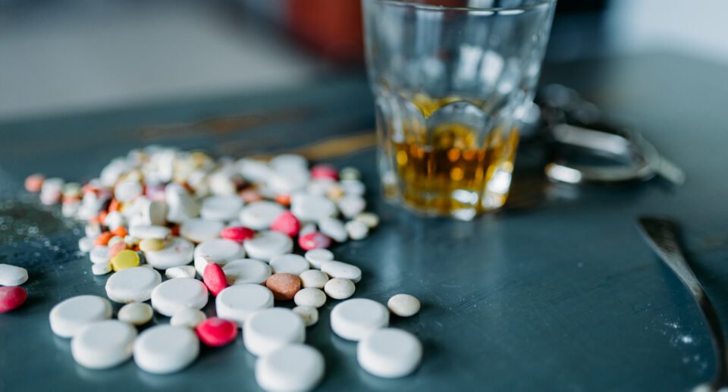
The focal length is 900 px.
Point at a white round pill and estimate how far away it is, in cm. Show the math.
Position in the image: (389, 352)
Edge pixels: (356, 353), (422, 352)
Size in pixels = sqrt((422 - 356)^2 + (353 - 352)^2) = 66 px
Actual size ≈ 1.3 cm
Distance from the camera = focal length * actual size / size in pixels = 900 * 1.3 / 66 = 17.7 cm
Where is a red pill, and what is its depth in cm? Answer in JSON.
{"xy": [216, 331], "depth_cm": 18.4}
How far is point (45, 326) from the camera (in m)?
0.19
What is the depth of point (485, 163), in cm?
24.0
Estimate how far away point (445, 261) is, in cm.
21.6
